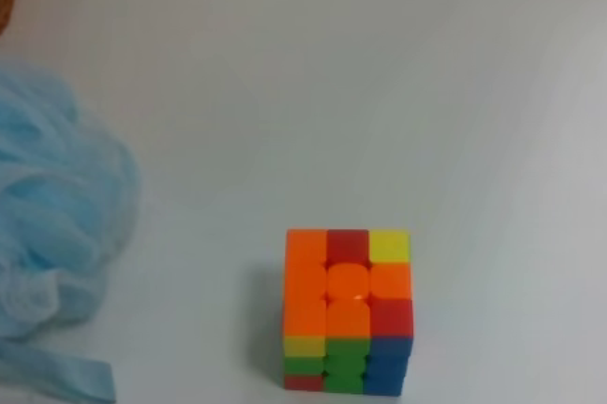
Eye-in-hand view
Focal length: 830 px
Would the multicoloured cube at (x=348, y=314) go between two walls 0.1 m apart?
Yes
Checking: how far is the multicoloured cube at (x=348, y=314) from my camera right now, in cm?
The depth is 31.7 cm.
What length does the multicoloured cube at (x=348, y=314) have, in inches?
I'd guess 2.8 in.
